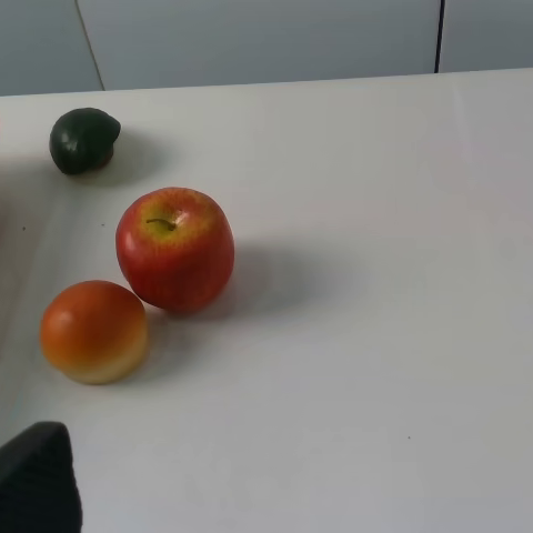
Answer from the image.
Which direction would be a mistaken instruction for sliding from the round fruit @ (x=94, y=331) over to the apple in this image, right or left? Left
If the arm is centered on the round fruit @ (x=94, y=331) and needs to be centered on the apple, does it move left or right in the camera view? Right
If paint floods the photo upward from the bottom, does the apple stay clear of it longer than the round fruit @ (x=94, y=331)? Yes
